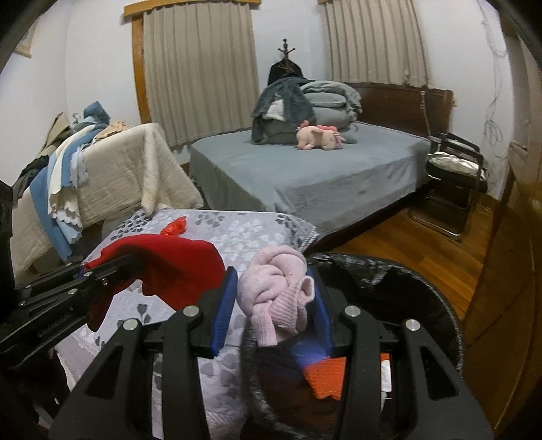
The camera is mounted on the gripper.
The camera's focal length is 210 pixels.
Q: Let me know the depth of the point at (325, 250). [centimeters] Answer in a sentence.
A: In camera coordinates, the point at (325, 250) has a depth of 110 centimeters.
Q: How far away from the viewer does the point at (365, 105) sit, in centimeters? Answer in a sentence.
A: The estimated depth of the point at (365, 105) from the camera is 214 centimeters.
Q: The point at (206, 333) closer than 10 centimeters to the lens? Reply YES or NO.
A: YES.
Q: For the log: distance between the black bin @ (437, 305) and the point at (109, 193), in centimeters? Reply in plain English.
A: Straight-line distance, the black bin @ (437, 305) to the point at (109, 193): 96 centimeters.
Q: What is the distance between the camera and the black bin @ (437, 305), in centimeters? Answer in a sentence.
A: The black bin @ (437, 305) has a depth from the camera of 24 centimeters.
